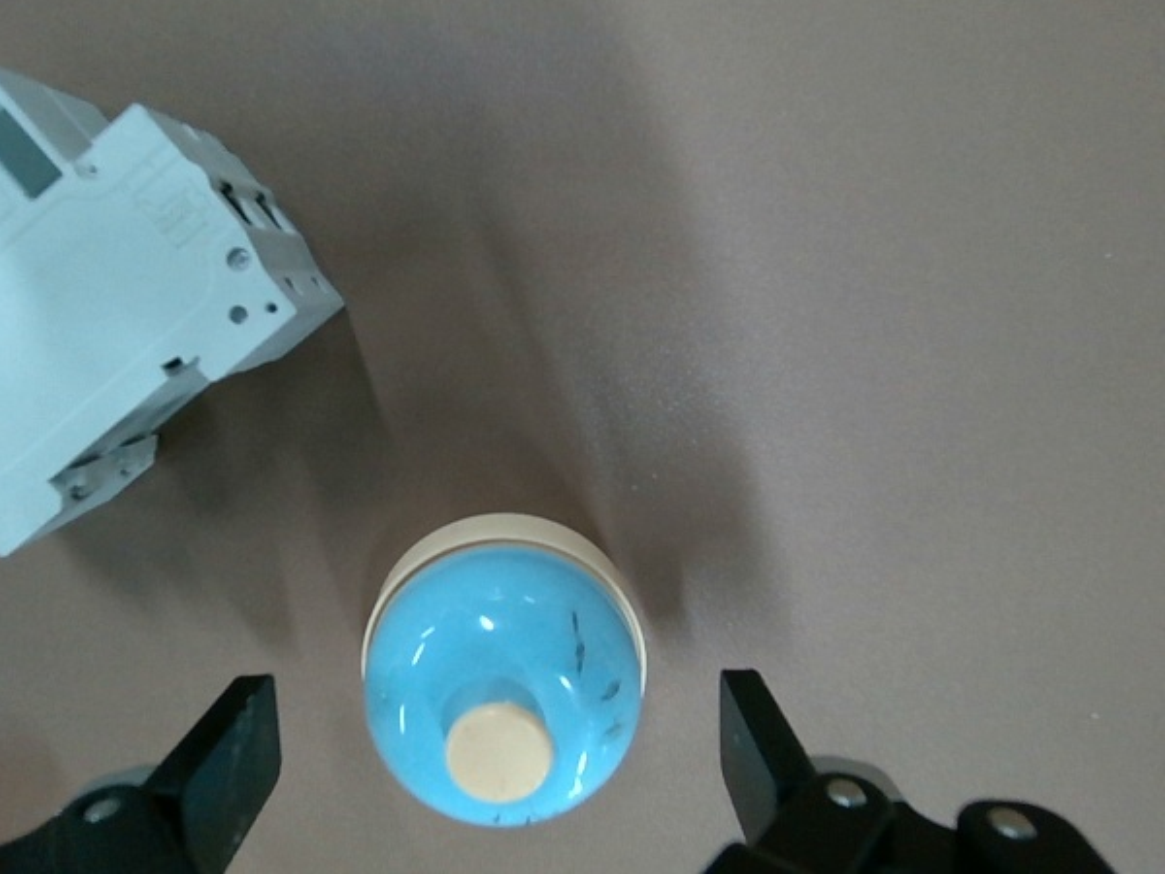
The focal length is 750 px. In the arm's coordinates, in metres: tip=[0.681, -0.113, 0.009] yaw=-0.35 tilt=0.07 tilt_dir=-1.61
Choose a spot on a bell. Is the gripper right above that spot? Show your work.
Bell: pixel (507, 692)
Spot straight below the gripper: (498, 684)
Error right in the image ≈ 0.003 m
Error up in the image ≈ 0.012 m
Image right, in the arm's axes = (cos(yaw), sin(yaw)) = (cos(-0.35), sin(-0.35)) = (0.939, -0.343)
Image up, in the arm's axes = (-sin(yaw), cos(yaw)) = (0.343, 0.939)
Move = error right × image right + error up × image up = 0.003 × (0.939, -0.343) + 0.012 × (0.343, 0.939) = (0.007, 0.010) m
New position = tip + move = (0.681, -0.113) + (0.007, 0.010) = (0.688, -0.103) m
Distance to move = √(0.007² + 0.010²) = 0.012 m
Lined up (within 0.02 m)? 0.012 < 0.02, so yes
